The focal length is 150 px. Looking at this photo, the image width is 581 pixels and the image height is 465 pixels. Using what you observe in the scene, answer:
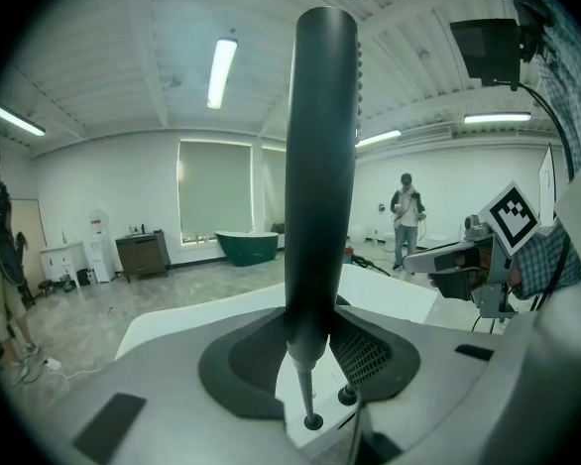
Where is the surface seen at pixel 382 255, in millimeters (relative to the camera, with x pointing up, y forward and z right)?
(-533, 3045, 2084)

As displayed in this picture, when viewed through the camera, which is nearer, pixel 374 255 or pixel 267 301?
pixel 267 301

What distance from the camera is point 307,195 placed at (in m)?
0.071

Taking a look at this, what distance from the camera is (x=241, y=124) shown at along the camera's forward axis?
2706 mm

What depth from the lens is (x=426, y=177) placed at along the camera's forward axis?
8.720ft

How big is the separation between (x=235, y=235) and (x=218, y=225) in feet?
2.426

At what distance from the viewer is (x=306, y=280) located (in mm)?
82

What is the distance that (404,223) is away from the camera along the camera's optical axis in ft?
6.777

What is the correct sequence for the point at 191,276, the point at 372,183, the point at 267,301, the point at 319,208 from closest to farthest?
the point at 319,208 → the point at 267,301 → the point at 191,276 → the point at 372,183

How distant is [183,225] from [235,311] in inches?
110.28

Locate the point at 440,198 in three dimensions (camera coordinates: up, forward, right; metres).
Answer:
(0.781, 2.459, 3.453)

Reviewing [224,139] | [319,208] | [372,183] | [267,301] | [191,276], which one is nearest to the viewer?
[319,208]

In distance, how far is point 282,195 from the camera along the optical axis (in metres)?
3.758

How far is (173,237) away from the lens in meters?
2.612

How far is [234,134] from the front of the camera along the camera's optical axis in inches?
116.32

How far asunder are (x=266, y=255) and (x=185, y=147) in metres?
2.809

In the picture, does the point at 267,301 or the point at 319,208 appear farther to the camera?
the point at 267,301

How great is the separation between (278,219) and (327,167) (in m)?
3.737

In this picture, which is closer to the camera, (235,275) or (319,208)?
(319,208)

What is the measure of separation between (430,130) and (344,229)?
402.9 cm

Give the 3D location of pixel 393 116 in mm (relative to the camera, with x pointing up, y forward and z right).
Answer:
(2204, 2003, 1884)

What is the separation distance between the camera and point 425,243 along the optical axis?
9.508 ft

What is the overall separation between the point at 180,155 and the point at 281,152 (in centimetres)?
231.2
